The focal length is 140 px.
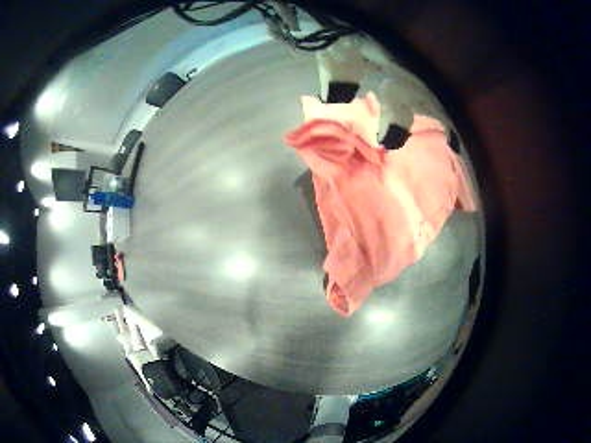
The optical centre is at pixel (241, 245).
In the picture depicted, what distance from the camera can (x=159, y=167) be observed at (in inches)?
16.97

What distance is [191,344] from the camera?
35.7 centimetres

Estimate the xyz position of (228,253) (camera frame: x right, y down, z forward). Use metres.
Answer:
(-0.024, 0.016, 0.270)

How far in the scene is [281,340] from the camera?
0.705ft

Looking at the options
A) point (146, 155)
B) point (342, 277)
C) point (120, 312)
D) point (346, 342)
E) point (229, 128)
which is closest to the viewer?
point (342, 277)

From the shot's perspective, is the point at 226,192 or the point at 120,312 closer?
the point at 226,192

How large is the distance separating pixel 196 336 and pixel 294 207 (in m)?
0.405

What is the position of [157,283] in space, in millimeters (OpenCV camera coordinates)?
(-293, 134, 437)

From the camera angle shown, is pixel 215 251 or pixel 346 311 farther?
pixel 215 251

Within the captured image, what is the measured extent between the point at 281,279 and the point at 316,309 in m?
0.074

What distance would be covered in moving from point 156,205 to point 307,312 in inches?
20.98

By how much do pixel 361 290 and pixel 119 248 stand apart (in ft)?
3.879

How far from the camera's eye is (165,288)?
409 millimetres

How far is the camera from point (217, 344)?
11.74 inches

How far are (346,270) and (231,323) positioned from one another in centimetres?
25.3

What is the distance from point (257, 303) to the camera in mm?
239

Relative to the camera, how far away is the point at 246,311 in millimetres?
251

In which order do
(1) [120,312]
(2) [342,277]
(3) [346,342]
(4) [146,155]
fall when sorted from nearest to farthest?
(2) [342,277]
(3) [346,342]
(4) [146,155]
(1) [120,312]

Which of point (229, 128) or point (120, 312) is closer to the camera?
point (229, 128)

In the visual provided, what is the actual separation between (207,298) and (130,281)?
2.144 feet

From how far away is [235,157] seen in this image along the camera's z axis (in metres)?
0.255

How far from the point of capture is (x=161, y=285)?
1.385 ft

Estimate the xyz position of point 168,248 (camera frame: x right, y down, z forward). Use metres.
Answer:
(-0.213, 0.008, 0.385)
